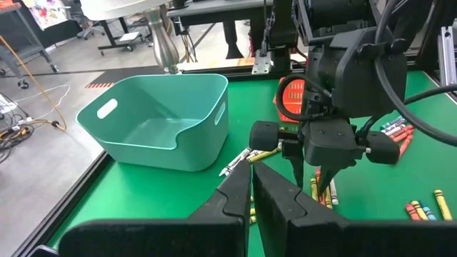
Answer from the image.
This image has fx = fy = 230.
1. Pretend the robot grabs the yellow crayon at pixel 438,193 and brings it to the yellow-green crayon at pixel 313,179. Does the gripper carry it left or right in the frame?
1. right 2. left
2.
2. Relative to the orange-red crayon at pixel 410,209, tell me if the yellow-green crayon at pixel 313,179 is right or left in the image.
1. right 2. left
2.
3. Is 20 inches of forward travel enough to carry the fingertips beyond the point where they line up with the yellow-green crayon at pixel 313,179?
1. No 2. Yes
2.
